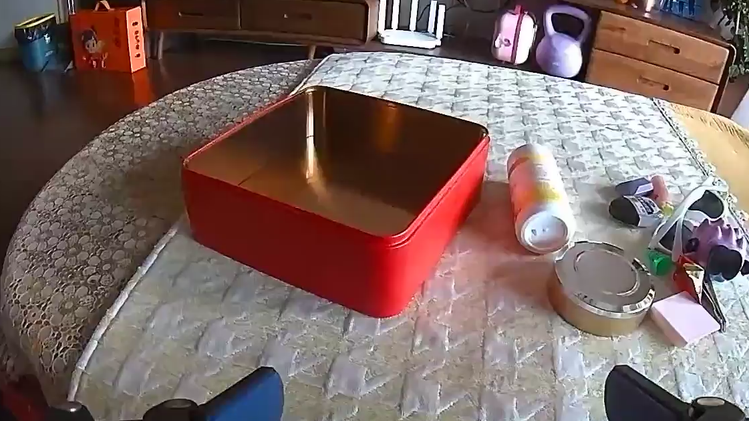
Can you tell whether the round gold tin is broader than 10 cm? True or false?
Answer: False.
Estimate the true distance between the mat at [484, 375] and the purple toy at [721, 244]. Roughly is fine.
Answer: About 22 cm.
Length of the straight line joining the empty red tin box at [344, 201] and the round gold tin at [603, 288]? Roughly is fine.
Answer: About 22 cm.
